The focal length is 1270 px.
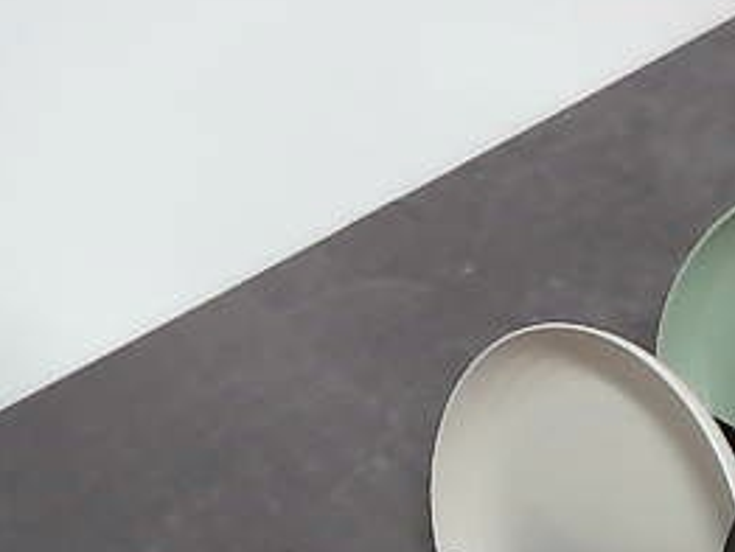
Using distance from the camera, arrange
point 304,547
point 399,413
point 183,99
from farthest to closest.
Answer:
point 183,99 → point 399,413 → point 304,547

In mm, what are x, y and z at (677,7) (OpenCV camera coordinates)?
(265, -230, 1129)

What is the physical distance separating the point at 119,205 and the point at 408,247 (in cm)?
22.3

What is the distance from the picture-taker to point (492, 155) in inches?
42.05

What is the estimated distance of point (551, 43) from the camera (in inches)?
42.15

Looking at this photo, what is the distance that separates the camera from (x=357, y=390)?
2.817ft

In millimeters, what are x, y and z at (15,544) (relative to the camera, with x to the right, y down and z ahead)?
(-227, 173, 804)

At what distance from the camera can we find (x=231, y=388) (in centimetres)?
89.2

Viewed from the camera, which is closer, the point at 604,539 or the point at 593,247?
the point at 604,539

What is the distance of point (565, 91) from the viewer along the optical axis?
1103mm

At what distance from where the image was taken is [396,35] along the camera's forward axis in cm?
98.7

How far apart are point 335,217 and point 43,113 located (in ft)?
0.857

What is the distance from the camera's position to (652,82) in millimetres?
1104

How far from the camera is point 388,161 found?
1.032 m

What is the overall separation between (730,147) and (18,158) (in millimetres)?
529

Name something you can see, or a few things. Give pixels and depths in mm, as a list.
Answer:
- cream-white plate [587,497]: 599 mm

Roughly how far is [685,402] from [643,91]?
0.619m

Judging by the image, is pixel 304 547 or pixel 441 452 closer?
pixel 441 452
